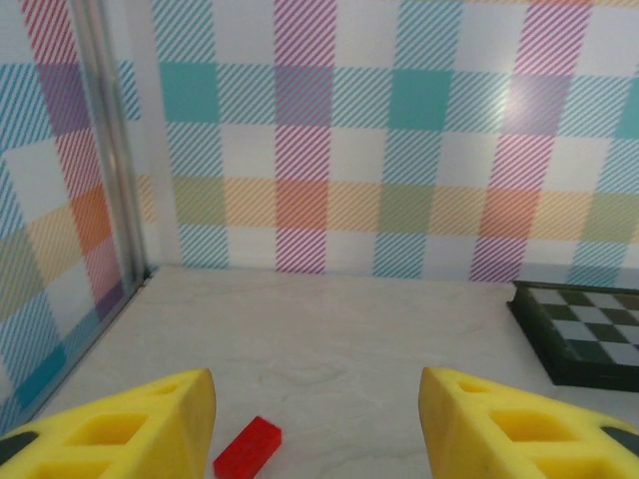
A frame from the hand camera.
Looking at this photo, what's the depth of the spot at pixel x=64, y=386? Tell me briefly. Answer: 0.447 metres or so.
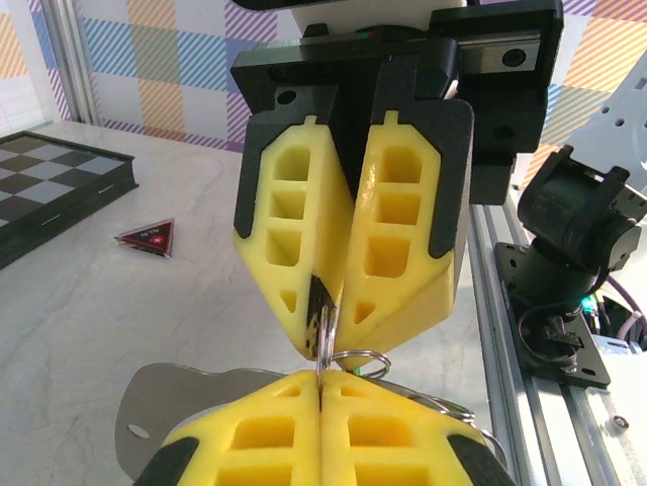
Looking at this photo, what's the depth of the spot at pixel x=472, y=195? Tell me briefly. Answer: 0.150 metres or so.
